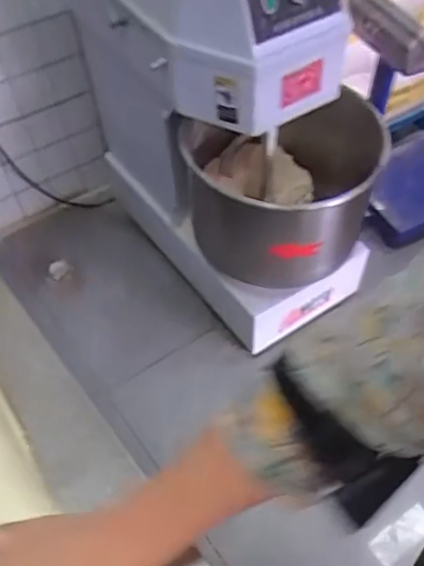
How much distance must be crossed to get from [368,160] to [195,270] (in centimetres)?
52.4

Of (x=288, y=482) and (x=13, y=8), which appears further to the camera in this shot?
(x=13, y=8)

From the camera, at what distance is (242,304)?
138.0cm

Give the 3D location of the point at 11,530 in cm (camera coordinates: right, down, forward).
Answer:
(-14.1, 17.2, 36.3)

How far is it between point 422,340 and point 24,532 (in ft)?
0.96

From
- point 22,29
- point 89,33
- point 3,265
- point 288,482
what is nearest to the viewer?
point 288,482

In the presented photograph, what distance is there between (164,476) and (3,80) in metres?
1.38

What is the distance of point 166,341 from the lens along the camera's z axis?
161.8cm

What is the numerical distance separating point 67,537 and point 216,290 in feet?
3.72

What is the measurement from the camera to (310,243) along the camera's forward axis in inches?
46.18

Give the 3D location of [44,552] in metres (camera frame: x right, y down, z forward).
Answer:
(-0.112, 0.179, 0.343)

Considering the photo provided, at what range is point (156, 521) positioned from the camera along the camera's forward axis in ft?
1.12

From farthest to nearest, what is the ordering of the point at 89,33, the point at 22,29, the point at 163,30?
1. the point at 22,29
2. the point at 89,33
3. the point at 163,30

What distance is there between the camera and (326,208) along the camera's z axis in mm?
1096

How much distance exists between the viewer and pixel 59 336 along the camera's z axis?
1.58 meters

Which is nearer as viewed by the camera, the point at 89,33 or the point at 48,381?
the point at 48,381

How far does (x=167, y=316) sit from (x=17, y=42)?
753 mm

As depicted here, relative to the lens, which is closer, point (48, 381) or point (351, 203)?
point (48, 381)

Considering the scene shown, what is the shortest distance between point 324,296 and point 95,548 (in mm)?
1217

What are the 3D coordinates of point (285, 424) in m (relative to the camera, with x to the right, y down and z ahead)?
(0.044, 0.085, 0.314)

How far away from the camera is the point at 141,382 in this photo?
1472 millimetres

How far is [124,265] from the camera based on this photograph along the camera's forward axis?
1713 millimetres

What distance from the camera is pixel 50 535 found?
35.1 cm
